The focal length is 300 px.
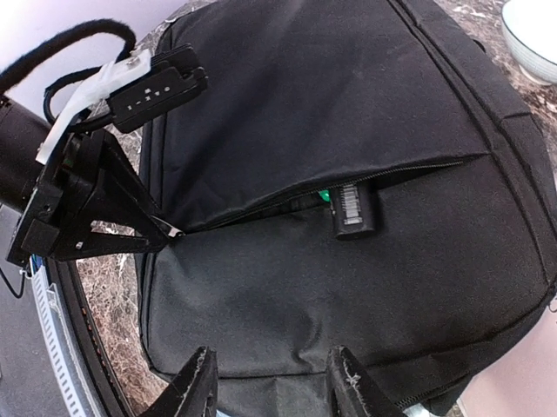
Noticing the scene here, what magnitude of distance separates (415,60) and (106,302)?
393 millimetres

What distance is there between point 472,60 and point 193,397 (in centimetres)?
25.9

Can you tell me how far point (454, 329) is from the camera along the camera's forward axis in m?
0.123

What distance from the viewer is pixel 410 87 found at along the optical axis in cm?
17.9

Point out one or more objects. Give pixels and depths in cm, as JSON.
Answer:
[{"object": "pocket", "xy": [287, 204], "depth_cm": 19.5}]

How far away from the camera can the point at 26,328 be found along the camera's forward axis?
0.353 m

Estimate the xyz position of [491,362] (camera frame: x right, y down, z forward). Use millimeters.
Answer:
(110, 77, 107)

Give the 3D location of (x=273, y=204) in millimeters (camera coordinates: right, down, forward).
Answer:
(2, -3, 191)

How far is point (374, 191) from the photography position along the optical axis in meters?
0.173

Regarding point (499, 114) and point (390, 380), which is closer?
point (390, 380)

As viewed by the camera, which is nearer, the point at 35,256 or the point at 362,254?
the point at 362,254

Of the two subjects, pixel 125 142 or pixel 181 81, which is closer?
pixel 181 81

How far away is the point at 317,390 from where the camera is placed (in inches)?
5.56

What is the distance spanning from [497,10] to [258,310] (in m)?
0.446

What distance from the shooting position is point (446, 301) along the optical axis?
131mm

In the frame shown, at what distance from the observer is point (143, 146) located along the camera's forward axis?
0.274 metres

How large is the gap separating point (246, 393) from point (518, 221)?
18.5cm

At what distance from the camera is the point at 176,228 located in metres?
0.218
